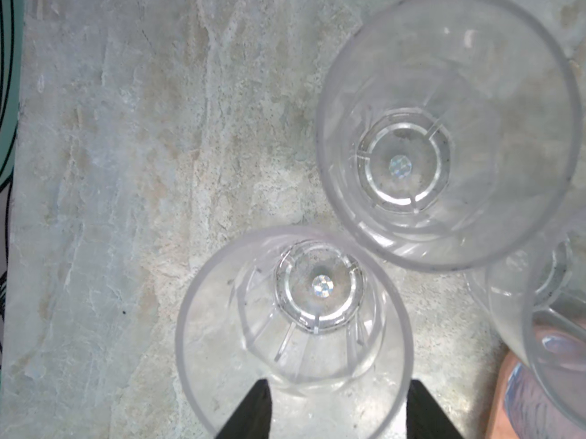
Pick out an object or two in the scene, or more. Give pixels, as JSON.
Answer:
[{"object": "clear goblet", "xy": [293, 317]}]

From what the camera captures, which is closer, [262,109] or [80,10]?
[262,109]

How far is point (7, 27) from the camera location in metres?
0.246

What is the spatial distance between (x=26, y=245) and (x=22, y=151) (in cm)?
5.9

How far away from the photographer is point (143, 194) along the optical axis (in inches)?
8.40

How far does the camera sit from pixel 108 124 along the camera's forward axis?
0.214 m

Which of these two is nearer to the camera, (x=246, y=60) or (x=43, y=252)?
(x=246, y=60)

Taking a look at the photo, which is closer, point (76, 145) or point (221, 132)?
point (221, 132)

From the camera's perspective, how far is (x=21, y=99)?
0.226 meters

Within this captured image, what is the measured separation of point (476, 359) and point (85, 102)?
0.294 meters

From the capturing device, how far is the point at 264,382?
0.312 ft

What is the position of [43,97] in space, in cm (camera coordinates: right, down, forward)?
(-15.9, -7.5, 22.3)

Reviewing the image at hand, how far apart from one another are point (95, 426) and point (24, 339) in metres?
0.076

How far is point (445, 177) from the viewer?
17.0 centimetres

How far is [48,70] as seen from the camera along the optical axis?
0.220 m

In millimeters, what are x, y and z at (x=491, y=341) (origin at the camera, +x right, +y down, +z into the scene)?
(125, 72, 171)

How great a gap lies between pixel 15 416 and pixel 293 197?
252 millimetres

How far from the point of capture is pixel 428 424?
0.229 feet
